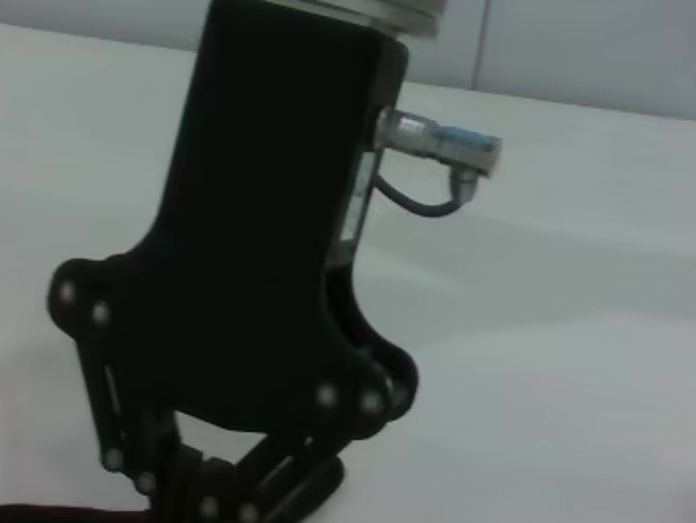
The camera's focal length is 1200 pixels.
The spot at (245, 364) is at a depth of 269 mm.
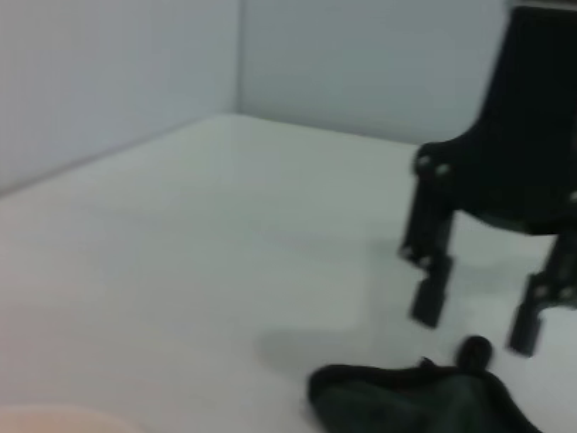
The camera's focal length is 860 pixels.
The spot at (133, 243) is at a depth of 599 mm.
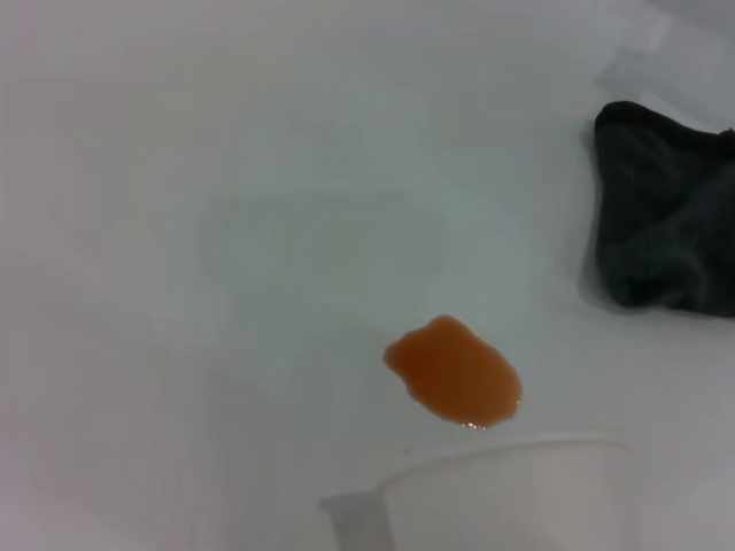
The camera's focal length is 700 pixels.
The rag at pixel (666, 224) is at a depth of 288 mm.
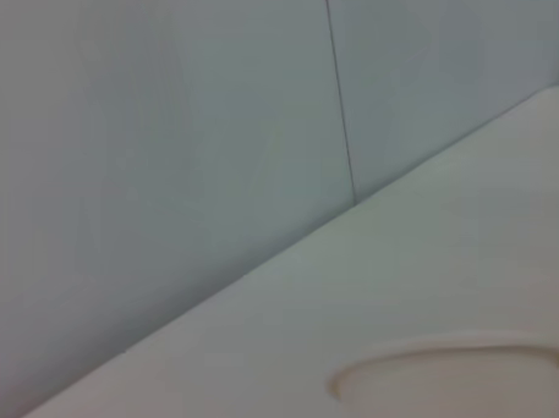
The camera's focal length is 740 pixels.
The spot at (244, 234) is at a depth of 494 mm.
